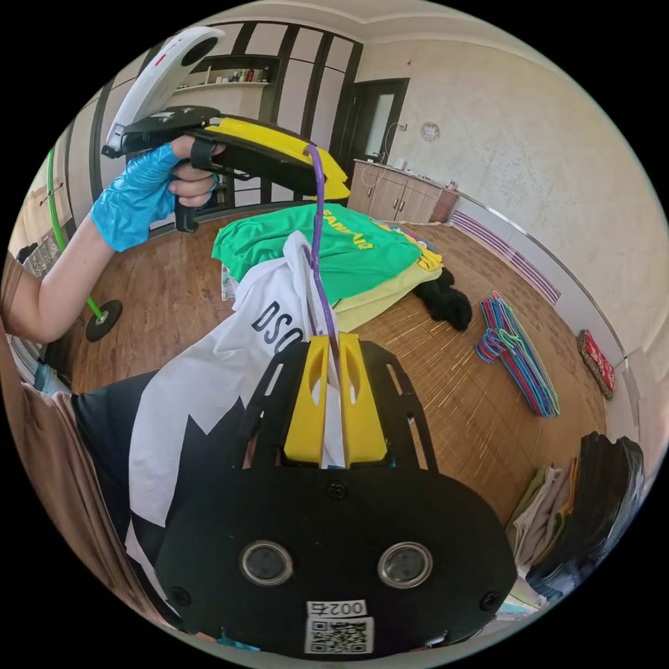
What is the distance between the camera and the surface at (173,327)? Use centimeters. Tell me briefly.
Measured from the camera, the surface at (173,327) is 112cm away.

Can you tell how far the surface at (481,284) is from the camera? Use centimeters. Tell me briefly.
The surface at (481,284) sits 95cm from the camera.

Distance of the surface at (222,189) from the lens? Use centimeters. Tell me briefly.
From the viewpoint of this photo, the surface at (222,189) is 232cm away.

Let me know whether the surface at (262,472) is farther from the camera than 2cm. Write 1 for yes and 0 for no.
1

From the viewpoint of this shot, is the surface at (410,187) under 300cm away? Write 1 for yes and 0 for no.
1

